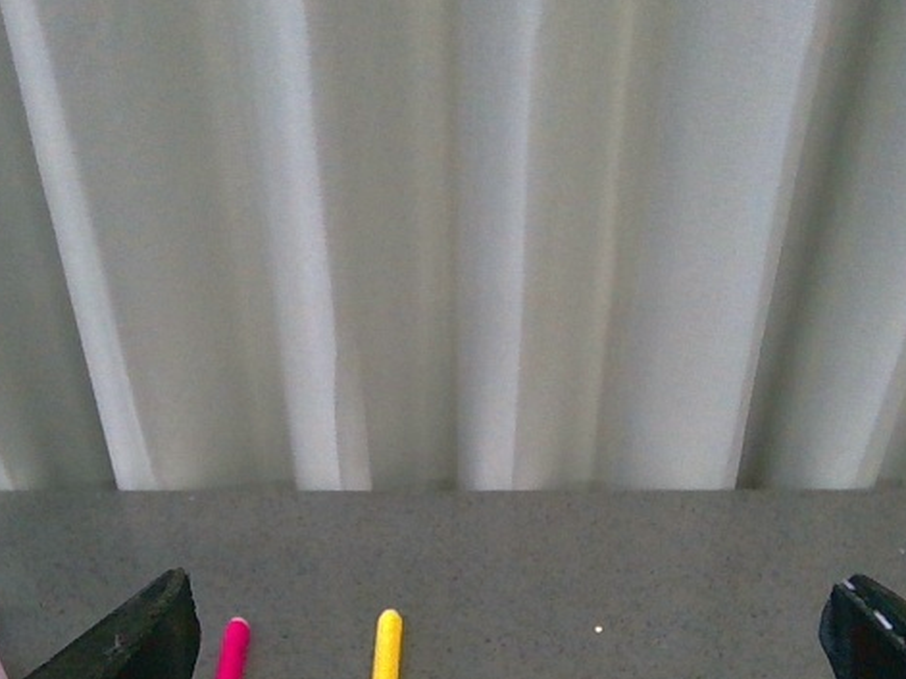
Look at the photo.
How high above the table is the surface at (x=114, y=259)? 205 mm
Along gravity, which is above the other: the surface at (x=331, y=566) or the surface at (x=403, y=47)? The surface at (x=403, y=47)
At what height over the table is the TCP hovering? 290 mm
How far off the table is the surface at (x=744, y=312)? 153 mm
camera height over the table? 358 mm
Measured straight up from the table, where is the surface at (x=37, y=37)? 350 mm
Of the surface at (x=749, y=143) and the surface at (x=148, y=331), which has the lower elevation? The surface at (x=148, y=331)
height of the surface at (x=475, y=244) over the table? 204 mm
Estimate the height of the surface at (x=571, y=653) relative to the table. 0 mm
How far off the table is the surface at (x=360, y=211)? 230 mm
